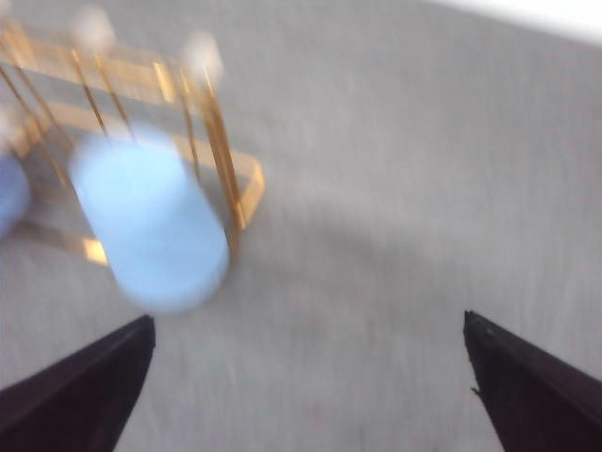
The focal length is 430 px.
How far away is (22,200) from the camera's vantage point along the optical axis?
1.179 feet

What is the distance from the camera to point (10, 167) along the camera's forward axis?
1.124ft

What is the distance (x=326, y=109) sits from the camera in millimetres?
445

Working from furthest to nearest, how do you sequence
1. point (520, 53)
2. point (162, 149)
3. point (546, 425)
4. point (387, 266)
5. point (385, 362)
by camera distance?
1. point (520, 53)
2. point (387, 266)
3. point (385, 362)
4. point (162, 149)
5. point (546, 425)

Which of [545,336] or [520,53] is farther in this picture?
[520,53]

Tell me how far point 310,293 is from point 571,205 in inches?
10.36

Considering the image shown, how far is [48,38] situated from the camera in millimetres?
472

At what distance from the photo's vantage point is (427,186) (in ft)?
1.338

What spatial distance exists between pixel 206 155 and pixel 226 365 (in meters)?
0.197

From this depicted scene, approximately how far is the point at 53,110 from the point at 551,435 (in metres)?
0.481

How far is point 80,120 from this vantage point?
1.400 ft

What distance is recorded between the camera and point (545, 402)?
8.1 centimetres

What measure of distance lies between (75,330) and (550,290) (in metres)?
0.388

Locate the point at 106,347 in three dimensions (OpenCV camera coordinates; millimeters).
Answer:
(-45, 28, 102)

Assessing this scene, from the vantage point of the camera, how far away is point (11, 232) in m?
0.373

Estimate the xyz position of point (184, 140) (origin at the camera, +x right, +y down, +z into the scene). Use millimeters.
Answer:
(-113, -83, 421)

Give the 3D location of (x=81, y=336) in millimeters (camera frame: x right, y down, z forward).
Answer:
(-168, 85, 335)

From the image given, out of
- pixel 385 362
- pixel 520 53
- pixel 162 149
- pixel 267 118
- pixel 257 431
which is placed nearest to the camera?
pixel 162 149

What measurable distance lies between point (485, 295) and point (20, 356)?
36.9cm

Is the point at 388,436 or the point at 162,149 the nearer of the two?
the point at 162,149

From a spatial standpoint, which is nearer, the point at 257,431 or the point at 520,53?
the point at 257,431

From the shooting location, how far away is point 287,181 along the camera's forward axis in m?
0.405

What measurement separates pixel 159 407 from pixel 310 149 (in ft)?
0.846
